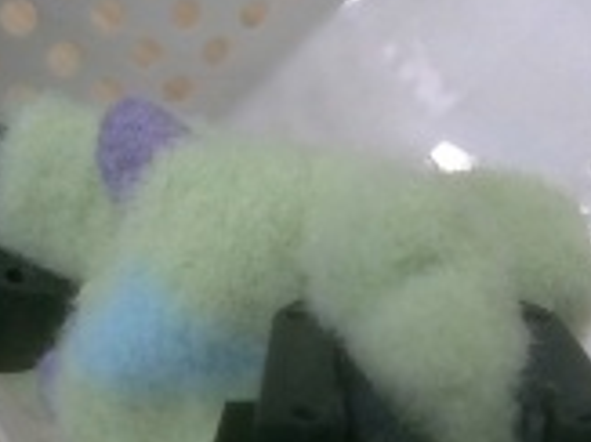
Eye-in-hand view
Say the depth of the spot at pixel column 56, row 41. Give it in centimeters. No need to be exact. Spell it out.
Twenty centimetres
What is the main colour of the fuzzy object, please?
Pale green
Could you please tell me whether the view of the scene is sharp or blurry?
The view is rather blurry.
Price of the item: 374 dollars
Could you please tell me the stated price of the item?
The stated price of the item is 374 dollars.
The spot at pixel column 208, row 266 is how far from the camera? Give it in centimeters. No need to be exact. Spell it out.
Nine centimetres
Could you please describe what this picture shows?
A fuzzy soft toy is seen close up with dark gripper parts around it, in front of a pale, shiny surface and a grey area with round holes or spots.
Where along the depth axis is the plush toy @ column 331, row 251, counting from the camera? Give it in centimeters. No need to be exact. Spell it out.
Nine centimetres
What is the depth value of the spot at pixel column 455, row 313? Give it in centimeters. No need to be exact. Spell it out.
Eight centimetres
